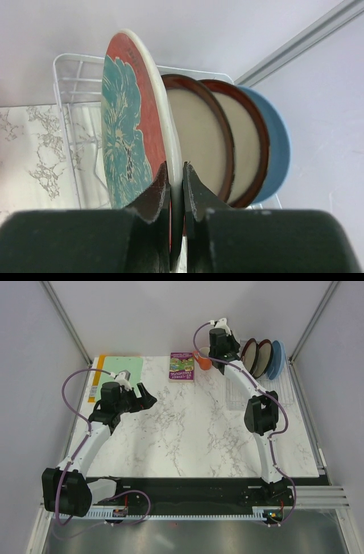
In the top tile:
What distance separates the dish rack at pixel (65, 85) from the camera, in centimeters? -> Roughly 30 cm.
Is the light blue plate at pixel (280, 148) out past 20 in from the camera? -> no
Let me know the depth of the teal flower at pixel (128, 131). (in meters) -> Maybe 0.22 m.
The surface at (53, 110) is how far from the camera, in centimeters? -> About 33 cm.
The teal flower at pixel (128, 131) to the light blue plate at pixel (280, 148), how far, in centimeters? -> It's about 21 cm.
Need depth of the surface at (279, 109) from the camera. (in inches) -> Its depth is about 19 in.
